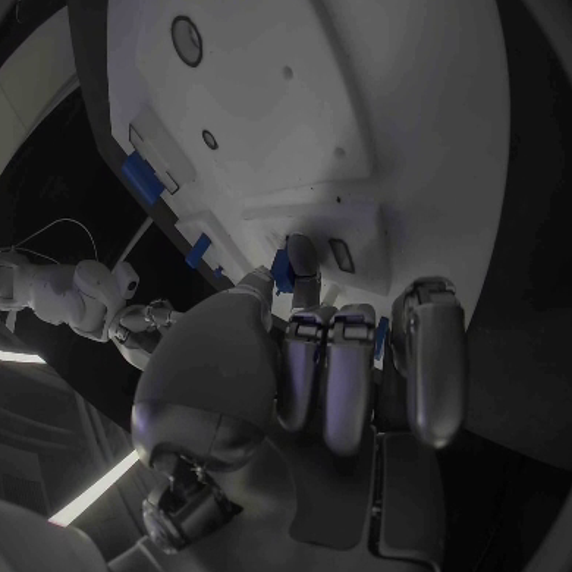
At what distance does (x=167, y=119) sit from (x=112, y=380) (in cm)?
153.5

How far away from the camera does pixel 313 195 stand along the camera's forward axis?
0.358 feet

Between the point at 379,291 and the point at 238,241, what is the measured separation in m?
0.16

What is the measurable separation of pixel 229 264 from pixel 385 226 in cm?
21.9

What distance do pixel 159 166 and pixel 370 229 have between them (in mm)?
188

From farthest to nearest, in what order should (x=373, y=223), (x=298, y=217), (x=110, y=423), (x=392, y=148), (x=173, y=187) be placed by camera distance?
(x=110, y=423)
(x=173, y=187)
(x=298, y=217)
(x=373, y=223)
(x=392, y=148)

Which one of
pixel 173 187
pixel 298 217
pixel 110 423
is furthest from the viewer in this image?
pixel 110 423

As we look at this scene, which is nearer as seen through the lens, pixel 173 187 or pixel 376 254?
pixel 376 254

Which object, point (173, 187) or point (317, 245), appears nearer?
point (317, 245)

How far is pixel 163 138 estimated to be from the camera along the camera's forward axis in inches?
5.41

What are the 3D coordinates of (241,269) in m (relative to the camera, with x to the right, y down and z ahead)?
(-0.058, -0.018, 0.255)

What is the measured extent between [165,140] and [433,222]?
19.9 centimetres

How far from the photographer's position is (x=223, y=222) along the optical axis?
8.34 inches

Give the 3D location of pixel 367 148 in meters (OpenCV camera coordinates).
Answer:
(0.031, -0.041, 0.065)

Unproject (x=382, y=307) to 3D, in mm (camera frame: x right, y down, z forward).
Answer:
(74, 13, 145)

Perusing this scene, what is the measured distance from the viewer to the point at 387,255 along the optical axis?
10.3 centimetres

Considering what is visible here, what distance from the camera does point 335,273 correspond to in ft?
0.45

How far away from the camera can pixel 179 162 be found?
15.2cm

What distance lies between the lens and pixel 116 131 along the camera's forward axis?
7.54 inches

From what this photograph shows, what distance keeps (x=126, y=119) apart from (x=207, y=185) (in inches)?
5.27

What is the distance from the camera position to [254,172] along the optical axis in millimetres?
110

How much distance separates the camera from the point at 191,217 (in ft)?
0.81

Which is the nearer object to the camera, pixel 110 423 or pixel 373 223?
pixel 373 223
